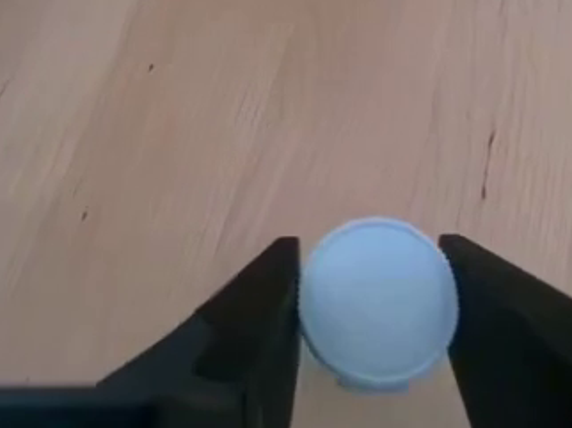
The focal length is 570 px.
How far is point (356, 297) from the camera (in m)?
0.091
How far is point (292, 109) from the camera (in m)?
0.168
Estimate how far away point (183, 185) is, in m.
0.159
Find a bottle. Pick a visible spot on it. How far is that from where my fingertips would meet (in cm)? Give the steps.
Where the fingertips would meet: pixel (380, 267), depth ≈ 10.9 cm
Bottle: pixel (373, 302), depth ≈ 9.1 cm
Forward = object depth - fingertip depth = 9.1 - 10.9 = -1.8 cm
Right of the fingertips ≈ -0.3 cm
Down from the fingertips ≈ 0.3 cm
Straight-line distance = sqrt(forward^2 + right^2 + down^2) = sqrt((-1.8)^2 + (-0.3)^2 + 0.3^2) = 1.8 cm
